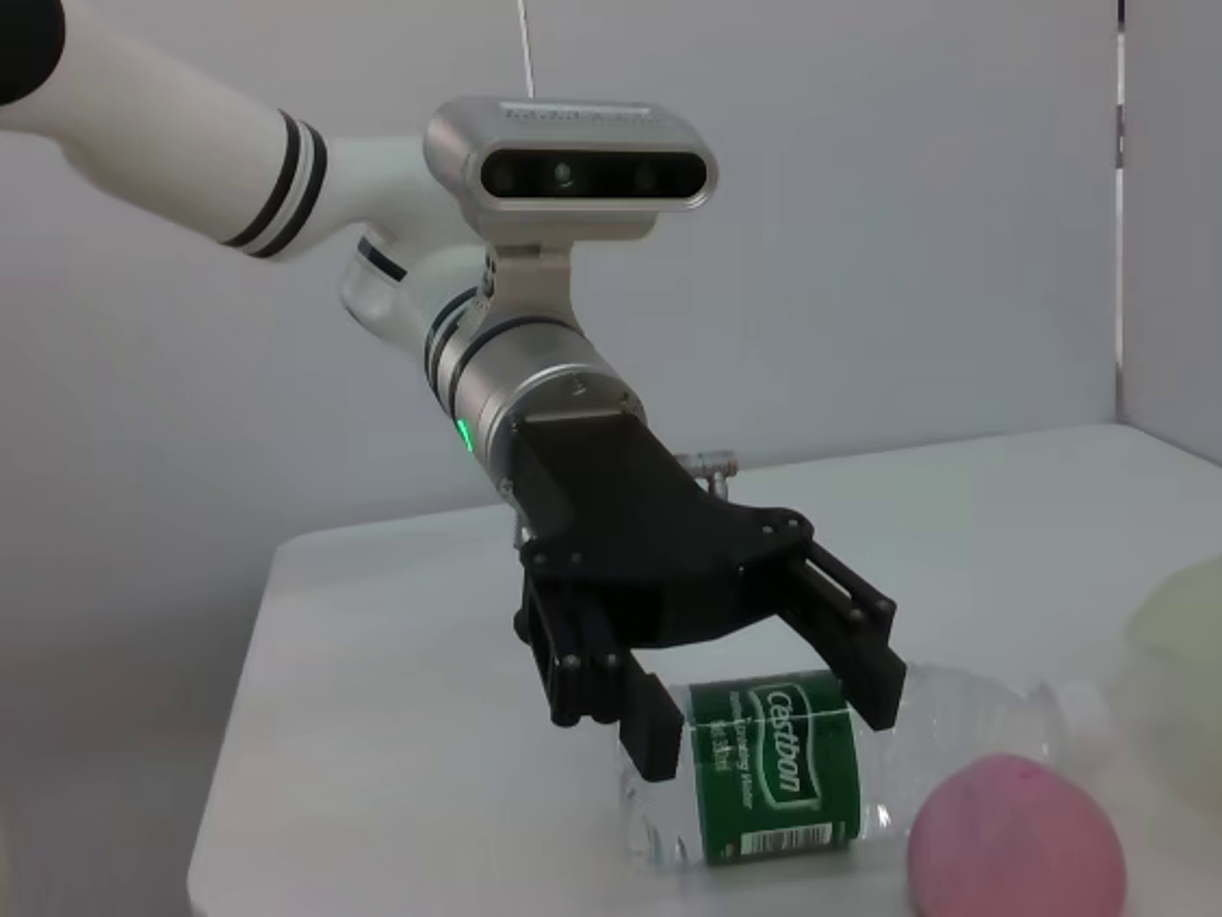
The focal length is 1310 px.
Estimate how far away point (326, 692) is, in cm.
61.6
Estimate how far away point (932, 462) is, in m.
0.90
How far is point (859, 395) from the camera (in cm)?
91.7
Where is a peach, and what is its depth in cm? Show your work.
Location: (1017, 840)
Endpoints: (911, 835), (1116, 835)
Apparent span = 1116 - 911 = 205 px
Actual span ≈ 6.5 cm
Distance from the camera = focal length * actual span / apparent span = 1310 * 6.5 / 205 = 41.5 cm
